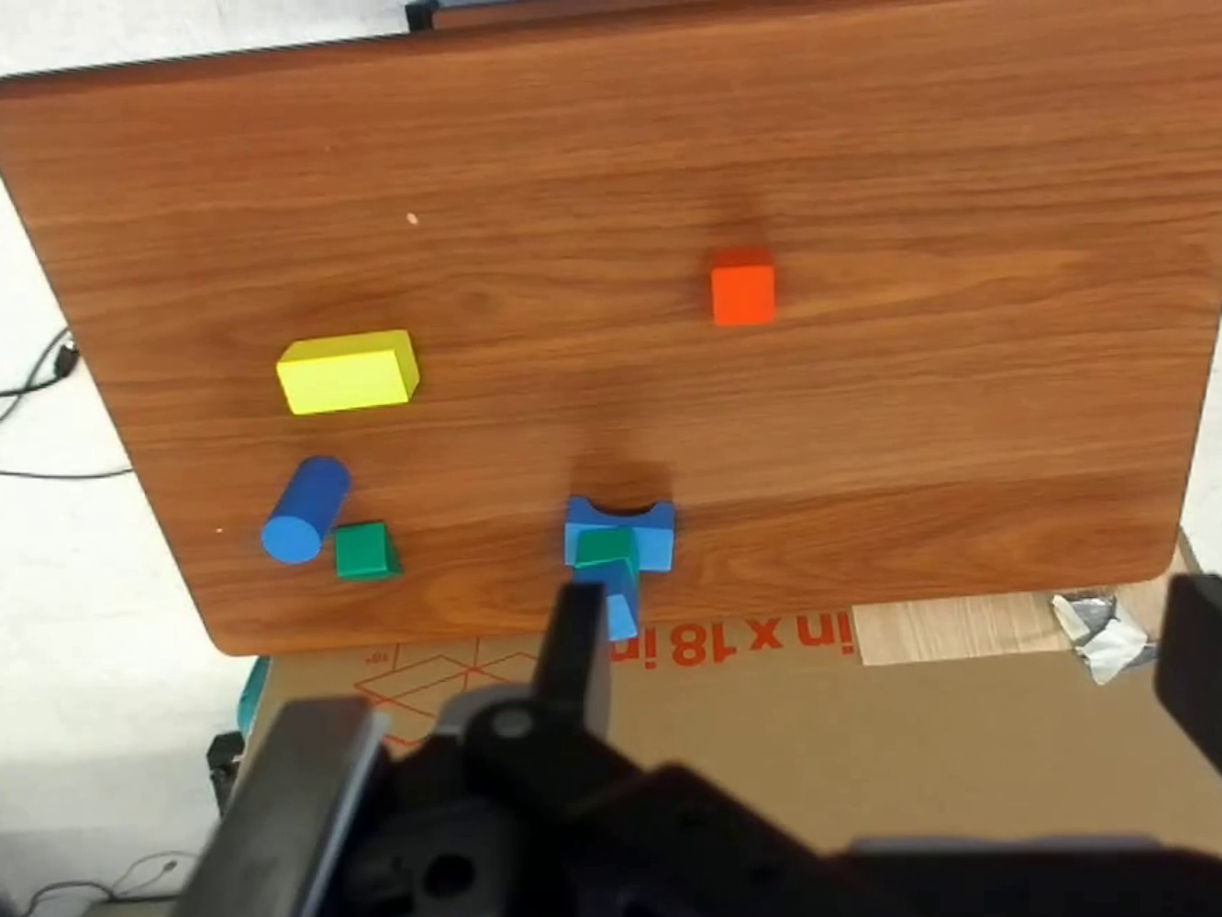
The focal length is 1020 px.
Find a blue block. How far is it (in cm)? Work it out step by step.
Position in the image: (311, 503)
Edges: (280, 559), (335, 459)
Apparent span = √((335 - 280)² + (559 - 459)²) = 114 px
Actual span ≈ 6.3 cm
Distance from the camera = focal length · actual span / apparent span = 1020 · 6.3 / 114 = 56.4 cm
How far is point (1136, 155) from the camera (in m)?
0.485
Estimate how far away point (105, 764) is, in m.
1.740
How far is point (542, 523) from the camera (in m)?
0.595
